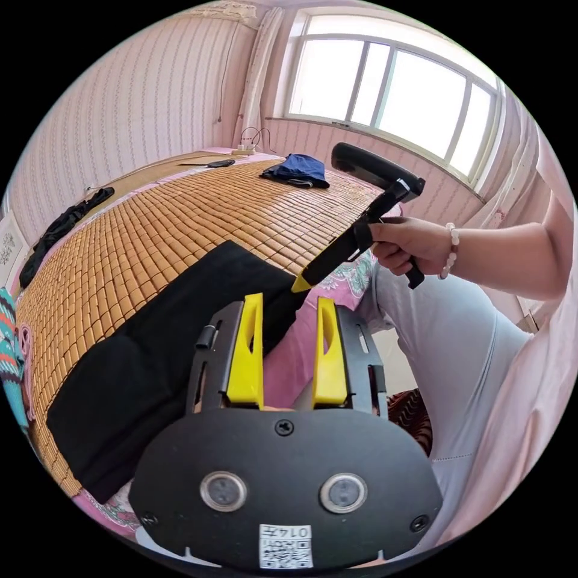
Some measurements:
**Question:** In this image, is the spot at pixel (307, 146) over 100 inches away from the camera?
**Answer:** No

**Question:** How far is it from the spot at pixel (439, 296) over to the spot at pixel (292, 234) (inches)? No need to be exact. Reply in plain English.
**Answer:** A straight line from the spot at pixel (439, 296) to the spot at pixel (292, 234) would be 14 inches long.

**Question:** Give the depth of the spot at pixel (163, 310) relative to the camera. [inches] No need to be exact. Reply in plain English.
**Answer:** Looking through the camera, the spot at pixel (163, 310) is about 9 inches away.

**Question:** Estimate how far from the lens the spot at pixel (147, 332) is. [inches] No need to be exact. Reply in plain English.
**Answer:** From where the picture was taken, the spot at pixel (147, 332) is about 8 inches away.

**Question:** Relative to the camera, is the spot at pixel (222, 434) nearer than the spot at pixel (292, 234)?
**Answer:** Yes

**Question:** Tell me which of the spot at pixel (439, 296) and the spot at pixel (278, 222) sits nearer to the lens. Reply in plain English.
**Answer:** The spot at pixel (439, 296) and the spot at pixel (278, 222) differ in depth, and the closer of them is the spot at pixel (439, 296).

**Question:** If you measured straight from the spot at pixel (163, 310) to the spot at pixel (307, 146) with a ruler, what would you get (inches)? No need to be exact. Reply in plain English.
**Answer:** The spot at pixel (163, 310) and the spot at pixel (307, 146) are 86 inches apart.

